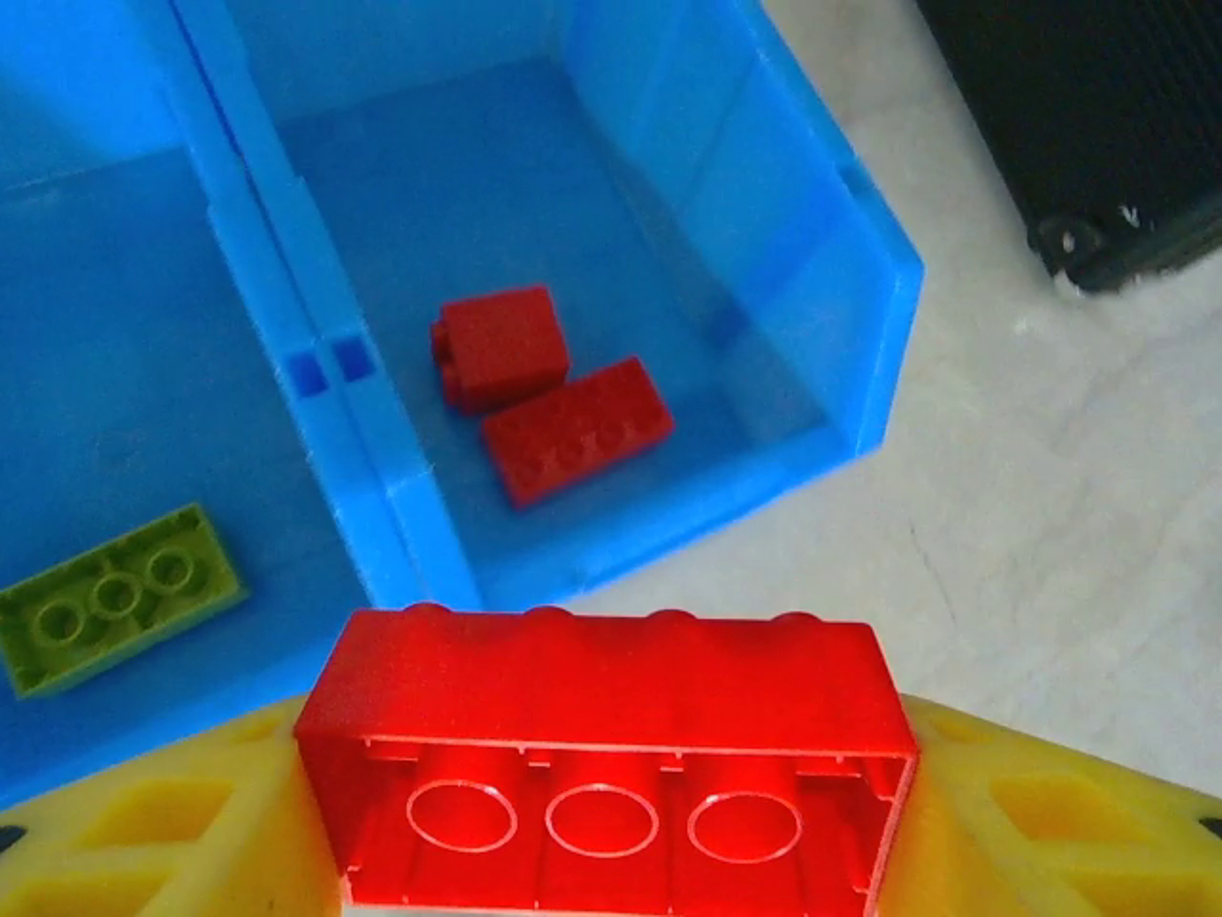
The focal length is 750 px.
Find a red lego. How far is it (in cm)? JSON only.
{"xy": [669, 763], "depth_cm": 7.5}
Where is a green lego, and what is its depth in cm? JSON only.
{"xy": [79, 619], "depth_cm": 21.8}
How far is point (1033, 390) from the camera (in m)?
0.33
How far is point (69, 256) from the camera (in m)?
0.27
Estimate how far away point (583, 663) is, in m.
0.08
